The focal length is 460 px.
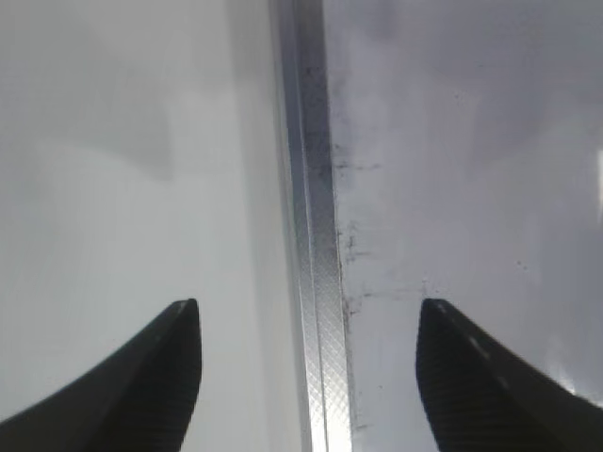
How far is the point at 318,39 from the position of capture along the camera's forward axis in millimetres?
163

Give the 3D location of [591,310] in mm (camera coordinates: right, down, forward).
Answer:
(123, 42, 198)

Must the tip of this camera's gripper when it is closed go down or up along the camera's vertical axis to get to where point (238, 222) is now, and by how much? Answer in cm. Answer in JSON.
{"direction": "up", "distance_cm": 2.7}

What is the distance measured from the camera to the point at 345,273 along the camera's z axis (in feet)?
0.58

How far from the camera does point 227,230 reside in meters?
0.17

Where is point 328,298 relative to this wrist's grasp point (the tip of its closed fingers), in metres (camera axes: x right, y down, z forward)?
(0.008, 0.002, 0.056)

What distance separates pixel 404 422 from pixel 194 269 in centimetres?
10.5

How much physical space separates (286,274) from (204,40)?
9.1 cm

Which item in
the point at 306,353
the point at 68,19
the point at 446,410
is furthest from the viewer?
the point at 306,353

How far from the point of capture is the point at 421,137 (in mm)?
174

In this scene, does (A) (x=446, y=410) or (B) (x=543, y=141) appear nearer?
(A) (x=446, y=410)

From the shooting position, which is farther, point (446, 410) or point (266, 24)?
point (266, 24)

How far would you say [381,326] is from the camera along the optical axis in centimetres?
18.2

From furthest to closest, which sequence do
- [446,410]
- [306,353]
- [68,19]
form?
[306,353] > [68,19] > [446,410]

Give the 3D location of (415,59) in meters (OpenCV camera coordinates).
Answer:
(0.042, -0.055, 0.170)

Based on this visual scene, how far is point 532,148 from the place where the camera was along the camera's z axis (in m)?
0.18

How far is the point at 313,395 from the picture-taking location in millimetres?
182

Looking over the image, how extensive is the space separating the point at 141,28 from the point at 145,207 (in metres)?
0.06

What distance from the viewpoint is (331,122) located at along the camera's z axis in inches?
6.60

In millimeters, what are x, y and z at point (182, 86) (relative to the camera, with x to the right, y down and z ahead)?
(-42, -44, 165)

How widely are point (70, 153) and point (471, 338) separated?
0.462 feet

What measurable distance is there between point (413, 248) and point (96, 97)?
12.7cm

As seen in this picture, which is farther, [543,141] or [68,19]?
[543,141]

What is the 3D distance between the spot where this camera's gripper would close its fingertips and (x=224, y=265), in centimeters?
6.5

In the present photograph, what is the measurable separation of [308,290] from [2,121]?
121 mm

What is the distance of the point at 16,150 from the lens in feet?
0.52

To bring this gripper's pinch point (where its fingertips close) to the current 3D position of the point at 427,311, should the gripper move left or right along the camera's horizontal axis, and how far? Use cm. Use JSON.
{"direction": "right", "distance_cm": 2.7}
